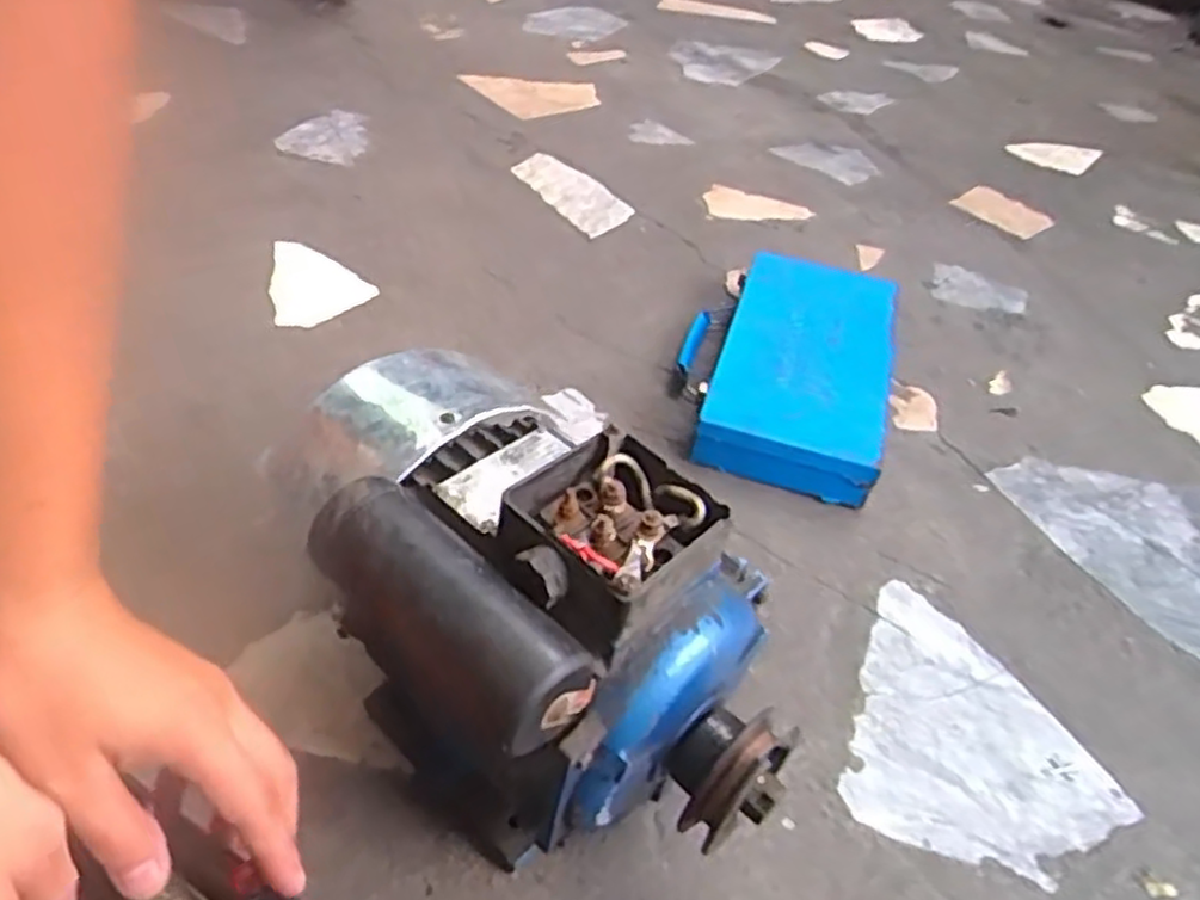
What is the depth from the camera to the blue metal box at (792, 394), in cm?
82.1
